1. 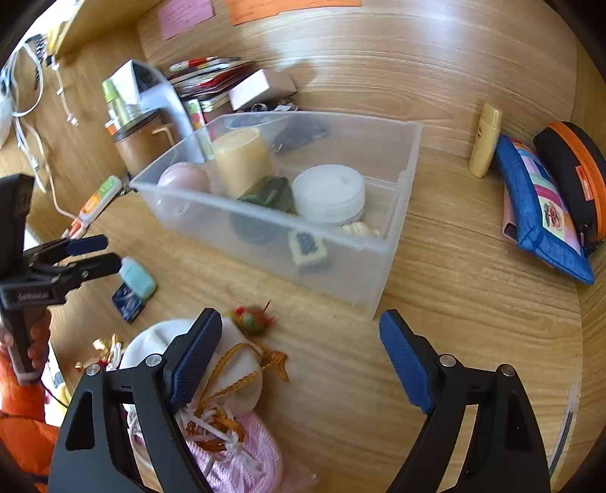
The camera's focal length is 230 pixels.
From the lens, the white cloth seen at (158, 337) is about 10cm away.
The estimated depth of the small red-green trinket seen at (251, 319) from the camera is 15cm.
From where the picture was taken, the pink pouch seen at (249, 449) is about 9cm away.
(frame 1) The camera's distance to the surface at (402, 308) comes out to 15cm.
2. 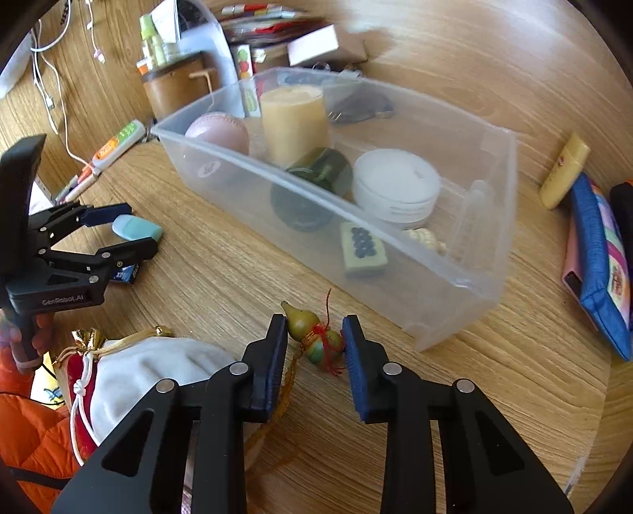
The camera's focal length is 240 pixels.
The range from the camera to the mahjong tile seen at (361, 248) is 10cm.
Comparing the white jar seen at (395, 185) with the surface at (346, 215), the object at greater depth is the white jar seen at (395, 185).
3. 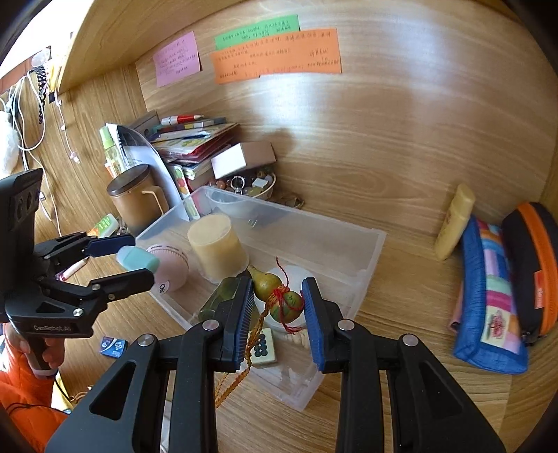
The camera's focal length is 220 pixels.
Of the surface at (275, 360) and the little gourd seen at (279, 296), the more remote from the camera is the surface at (275, 360).
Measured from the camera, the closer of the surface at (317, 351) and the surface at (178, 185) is the surface at (317, 351).
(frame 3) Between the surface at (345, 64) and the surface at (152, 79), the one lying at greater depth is the surface at (152, 79).
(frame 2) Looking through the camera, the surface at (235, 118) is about 18cm away.
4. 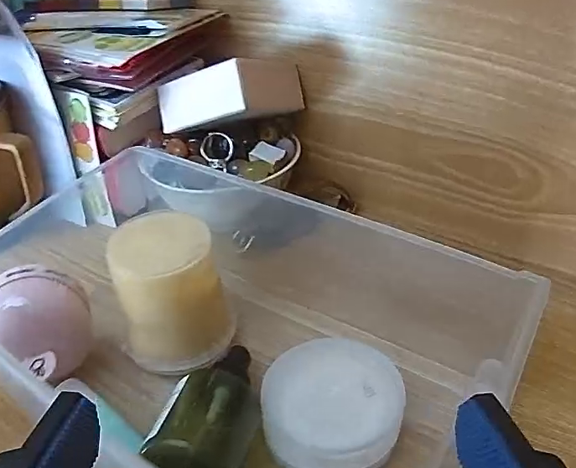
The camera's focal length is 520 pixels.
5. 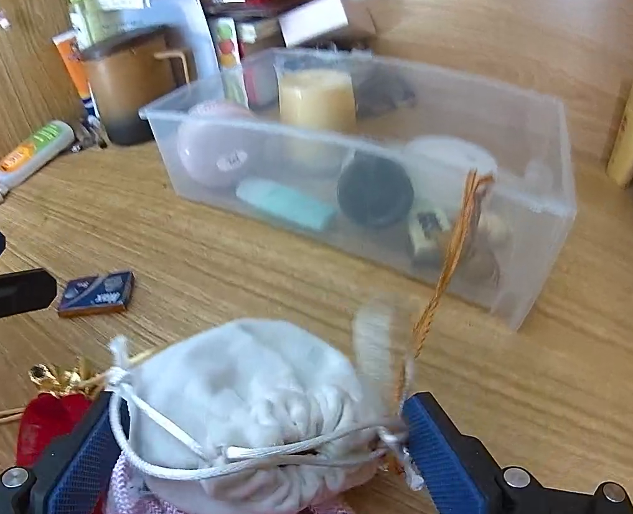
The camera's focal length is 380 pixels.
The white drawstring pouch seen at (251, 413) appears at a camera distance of 9cm.
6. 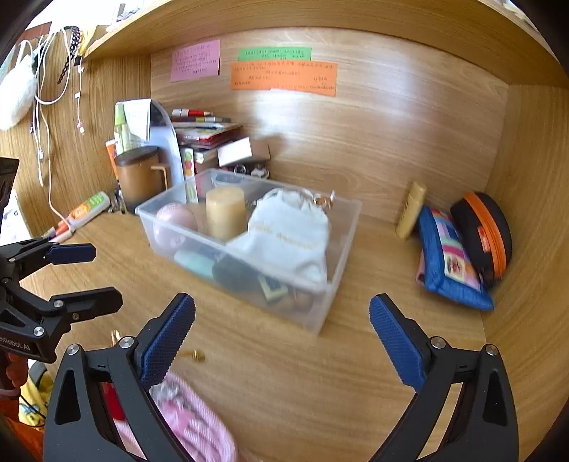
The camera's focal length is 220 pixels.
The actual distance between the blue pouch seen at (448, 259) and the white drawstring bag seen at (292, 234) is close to 20cm.
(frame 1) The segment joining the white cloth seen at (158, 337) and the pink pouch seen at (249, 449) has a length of 8cm.
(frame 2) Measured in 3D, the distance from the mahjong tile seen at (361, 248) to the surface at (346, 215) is 2cm.
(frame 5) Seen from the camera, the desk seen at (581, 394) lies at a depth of 15cm.
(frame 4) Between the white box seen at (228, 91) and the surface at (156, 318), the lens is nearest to the surface at (156, 318).
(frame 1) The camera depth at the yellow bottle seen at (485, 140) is 19cm.
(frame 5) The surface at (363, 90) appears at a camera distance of 31cm.
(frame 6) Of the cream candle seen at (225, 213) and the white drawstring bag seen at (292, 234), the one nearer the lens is the white drawstring bag.
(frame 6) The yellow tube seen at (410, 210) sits 32cm from the camera.
